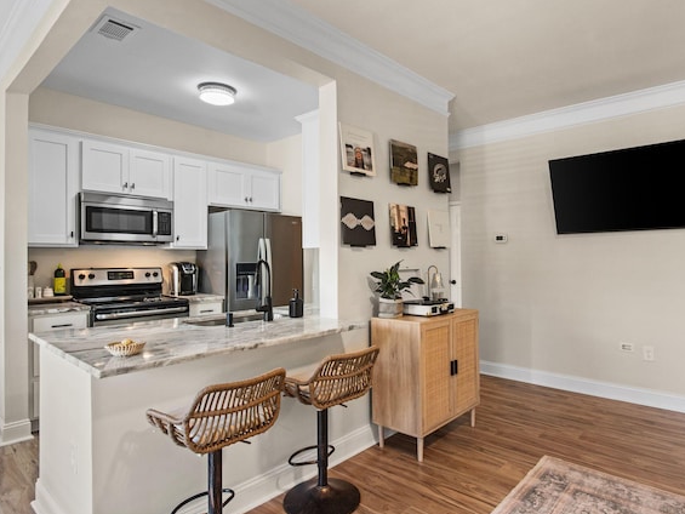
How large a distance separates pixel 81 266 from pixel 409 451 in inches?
135

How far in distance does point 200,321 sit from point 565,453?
2561 millimetres

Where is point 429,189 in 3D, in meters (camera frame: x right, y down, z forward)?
(0.77, -0.59, 3.69)

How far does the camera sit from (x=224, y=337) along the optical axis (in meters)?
2.18

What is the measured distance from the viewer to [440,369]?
2912mm

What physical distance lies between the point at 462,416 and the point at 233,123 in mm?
3769

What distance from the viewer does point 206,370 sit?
2.17 metres

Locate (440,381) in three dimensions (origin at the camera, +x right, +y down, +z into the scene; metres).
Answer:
(0.68, 0.86, 2.91)

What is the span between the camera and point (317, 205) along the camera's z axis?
3281 mm

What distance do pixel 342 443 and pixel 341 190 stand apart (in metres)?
1.70

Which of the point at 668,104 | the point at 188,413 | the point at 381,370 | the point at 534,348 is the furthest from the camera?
the point at 534,348

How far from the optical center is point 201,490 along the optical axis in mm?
2145

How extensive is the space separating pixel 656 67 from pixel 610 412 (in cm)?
281

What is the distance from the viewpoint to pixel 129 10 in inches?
81.3

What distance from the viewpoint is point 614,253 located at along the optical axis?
3.87m

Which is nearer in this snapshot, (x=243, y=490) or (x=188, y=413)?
(x=188, y=413)

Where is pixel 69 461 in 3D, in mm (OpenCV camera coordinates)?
(-1258, 945, 2020)

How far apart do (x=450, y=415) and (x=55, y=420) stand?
2.37 meters

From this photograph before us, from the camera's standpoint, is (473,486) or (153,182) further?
(153,182)

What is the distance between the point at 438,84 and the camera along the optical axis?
11.6 feet

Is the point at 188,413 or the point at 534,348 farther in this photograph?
the point at 534,348

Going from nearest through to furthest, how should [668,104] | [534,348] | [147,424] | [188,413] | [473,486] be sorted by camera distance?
1. [188,413]
2. [147,424]
3. [473,486]
4. [668,104]
5. [534,348]

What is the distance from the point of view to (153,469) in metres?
1.99
